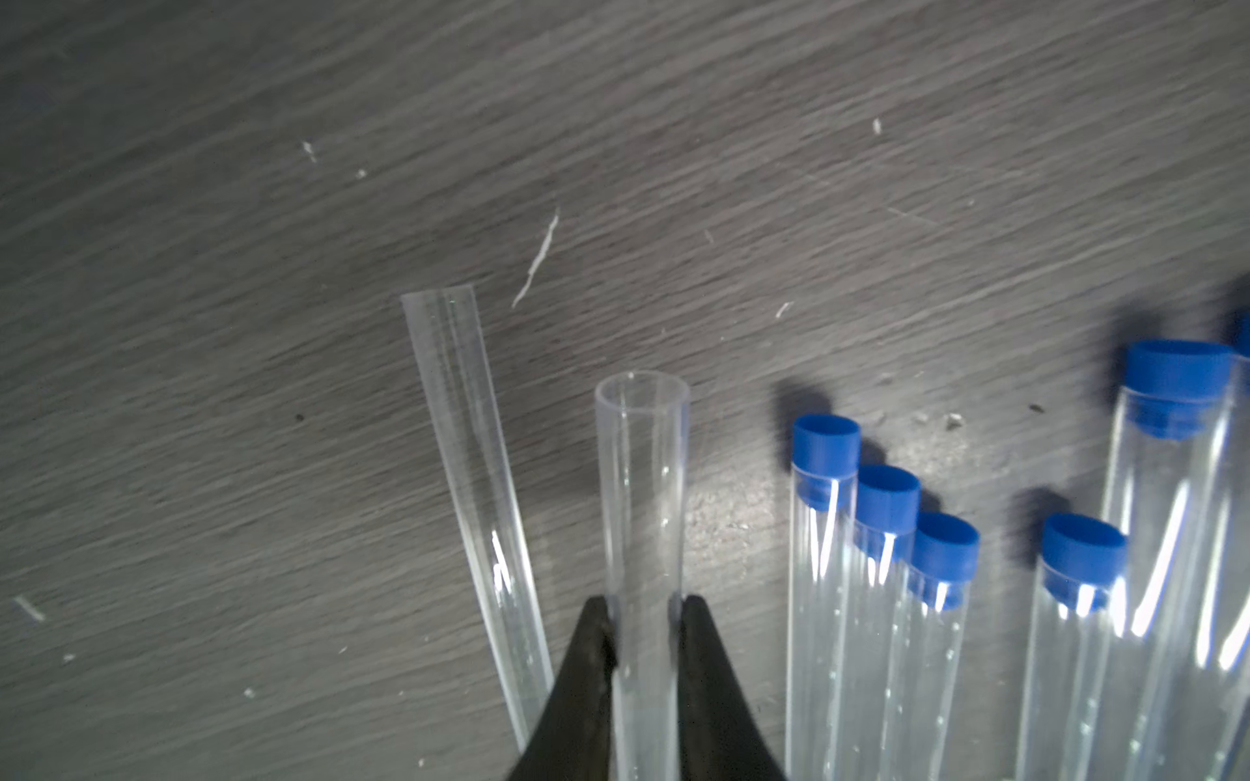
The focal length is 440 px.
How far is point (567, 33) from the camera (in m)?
0.095
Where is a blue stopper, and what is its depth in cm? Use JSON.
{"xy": [944, 548], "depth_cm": 10.7}
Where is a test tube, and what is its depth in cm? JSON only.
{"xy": [827, 435], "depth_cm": 10.2}
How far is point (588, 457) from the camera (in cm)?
11.8
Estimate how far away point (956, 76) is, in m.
0.096
